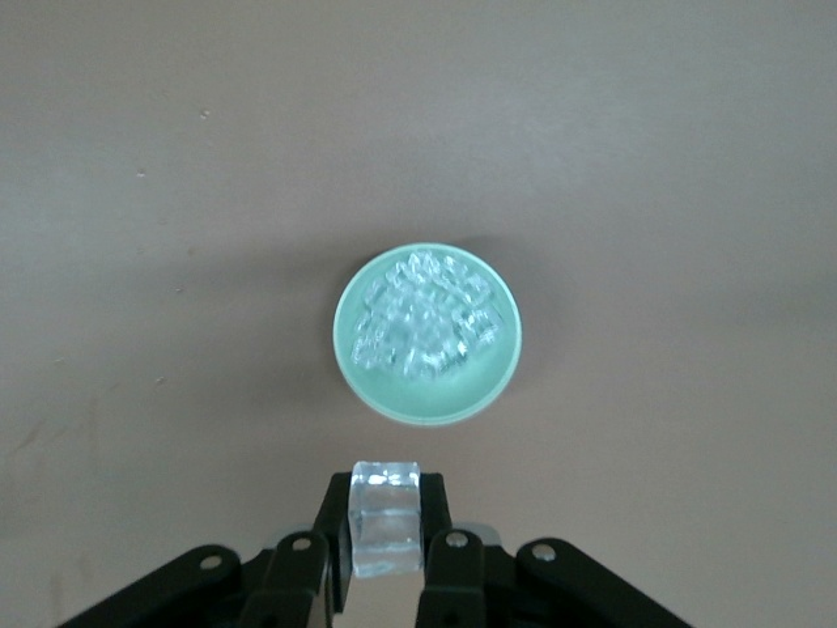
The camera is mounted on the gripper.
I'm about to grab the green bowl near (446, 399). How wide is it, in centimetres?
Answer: 13.4 centimeters
